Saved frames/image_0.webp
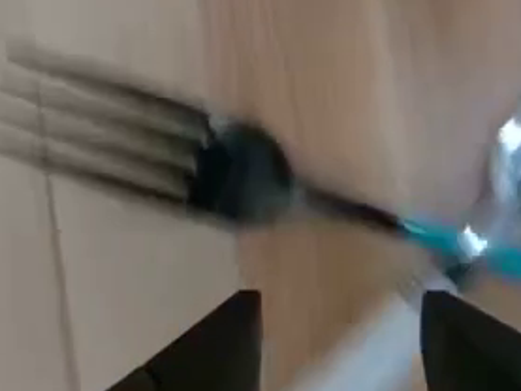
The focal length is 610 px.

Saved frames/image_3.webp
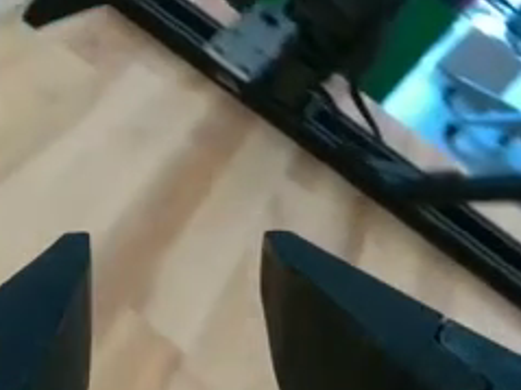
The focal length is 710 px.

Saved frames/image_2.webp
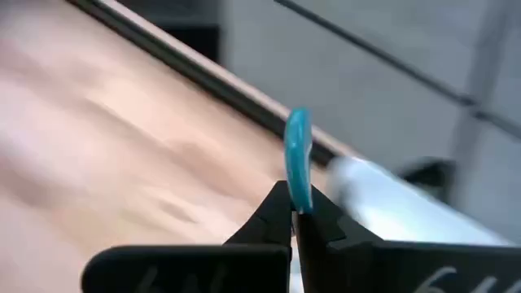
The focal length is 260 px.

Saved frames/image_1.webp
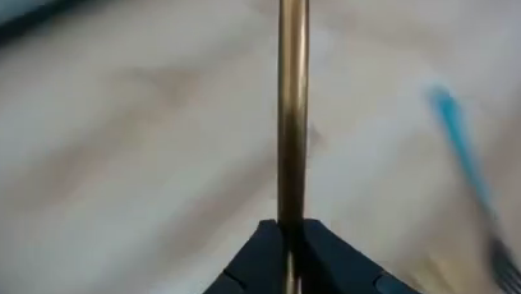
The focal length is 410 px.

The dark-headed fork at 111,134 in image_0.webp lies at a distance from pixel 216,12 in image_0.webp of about 1.5 inches.
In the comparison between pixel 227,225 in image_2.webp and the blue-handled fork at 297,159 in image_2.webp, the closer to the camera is the blue-handled fork at 297,159 in image_2.webp.
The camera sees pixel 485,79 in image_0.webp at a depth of 5.4 inches.
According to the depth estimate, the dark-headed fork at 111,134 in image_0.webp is 6.0 inches from the camera.
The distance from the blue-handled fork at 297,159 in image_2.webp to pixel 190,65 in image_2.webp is 12.7 inches.
